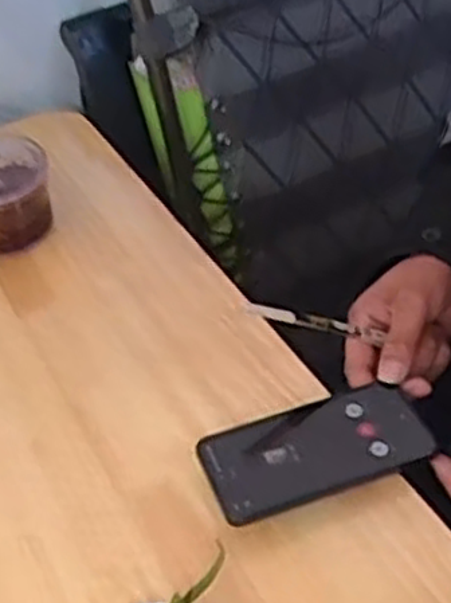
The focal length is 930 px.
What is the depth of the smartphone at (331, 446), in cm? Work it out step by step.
Edge pixels: (210, 487), (420, 415)
Actual size across the line of sight ≈ 16.5 cm
Apparent size = √((420 - 210)² + (487 - 415)²) = 222 px
Depth = focal length · actual size / apparent size = 930 · 16.5 / 222 = 69.1 cm
